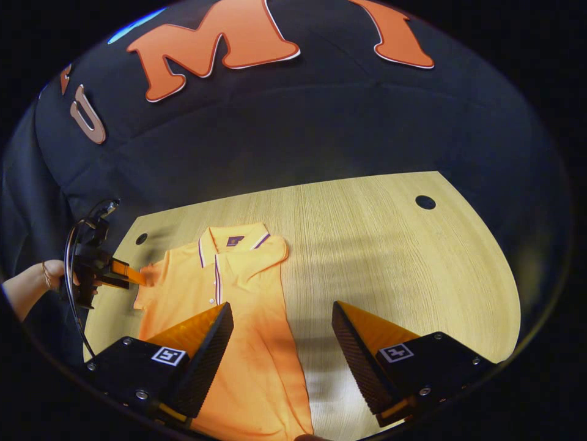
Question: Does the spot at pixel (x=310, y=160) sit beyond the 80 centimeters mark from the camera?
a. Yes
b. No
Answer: b

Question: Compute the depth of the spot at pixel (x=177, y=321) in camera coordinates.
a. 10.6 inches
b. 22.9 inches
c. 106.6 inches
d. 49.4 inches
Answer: a

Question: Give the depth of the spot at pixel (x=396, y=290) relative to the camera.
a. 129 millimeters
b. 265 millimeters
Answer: b

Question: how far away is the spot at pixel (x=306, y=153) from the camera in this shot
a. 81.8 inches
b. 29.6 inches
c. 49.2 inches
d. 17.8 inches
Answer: d

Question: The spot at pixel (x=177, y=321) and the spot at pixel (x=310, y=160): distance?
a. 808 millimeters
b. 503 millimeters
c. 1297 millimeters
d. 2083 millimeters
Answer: b

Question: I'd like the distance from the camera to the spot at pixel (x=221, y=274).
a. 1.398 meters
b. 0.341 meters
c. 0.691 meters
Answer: b

